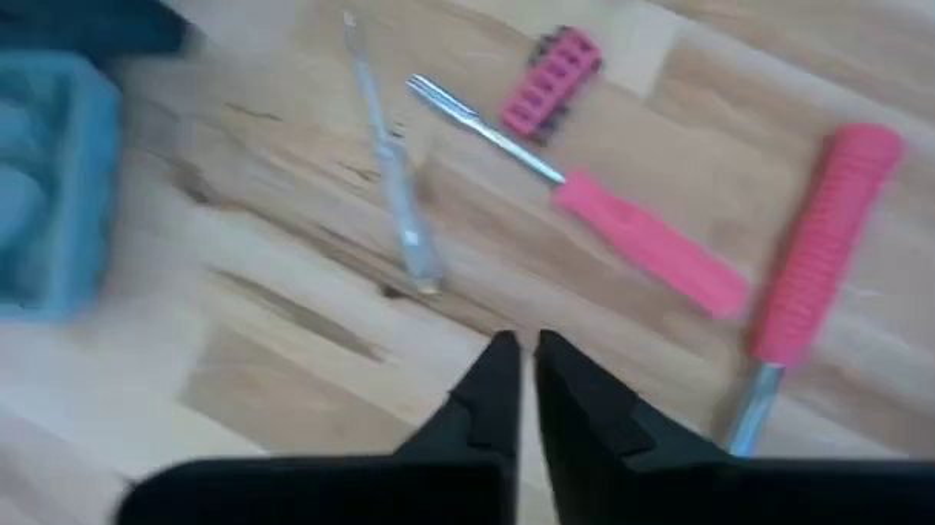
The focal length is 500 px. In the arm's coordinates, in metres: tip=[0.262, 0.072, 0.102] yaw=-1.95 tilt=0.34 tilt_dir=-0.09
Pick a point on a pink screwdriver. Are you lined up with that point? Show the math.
Pink screwdriver: at (865, 155)
Spot straight below the gripper: (538, 309)
Gap right in the image ≈ 0.133 m
Gap up in the image ≈ 0.065 m
Image right, in the arm's axes = (cos(yaw), sin(yaw)) = (cos(-1.95), sin(-1.95)) = (-0.370, -0.929)
Image up, in the arm's axes = (-sin(yaw), cos(yaw)) = (0.929, -0.370)
Move = gap right × image right + gap up × image up = 0.133 × (-0.370, -0.929) + 0.065 × (0.929, -0.370) = (0.011, -0.148) m
New position = tip + move = (0.262, 0.072) + (0.011, -0.148) = (0.273, -0.076) m
Distance to move = √(0.011² + (-0.148)²) = 0.148 m
Lined up (within 0.02 m)? 0.148 ≥ 0.02, so no
